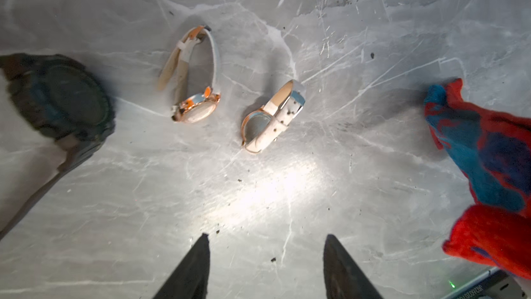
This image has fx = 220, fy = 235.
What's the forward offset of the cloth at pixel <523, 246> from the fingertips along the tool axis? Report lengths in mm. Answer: About 11 millimeters along the axis.
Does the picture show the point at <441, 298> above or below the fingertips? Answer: The point at <441, 298> appears below the fingertips in the picture.
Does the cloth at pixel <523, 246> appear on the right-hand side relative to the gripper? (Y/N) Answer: Y
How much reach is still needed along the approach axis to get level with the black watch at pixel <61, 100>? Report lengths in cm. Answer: Approx. 5.0 centimeters.
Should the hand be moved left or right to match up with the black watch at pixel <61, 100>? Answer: Looks like left.
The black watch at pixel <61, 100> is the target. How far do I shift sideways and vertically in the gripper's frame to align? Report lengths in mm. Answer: Go 115 millimeters to the left and 46 millimeters up.
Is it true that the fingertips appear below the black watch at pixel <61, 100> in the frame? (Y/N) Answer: Y.
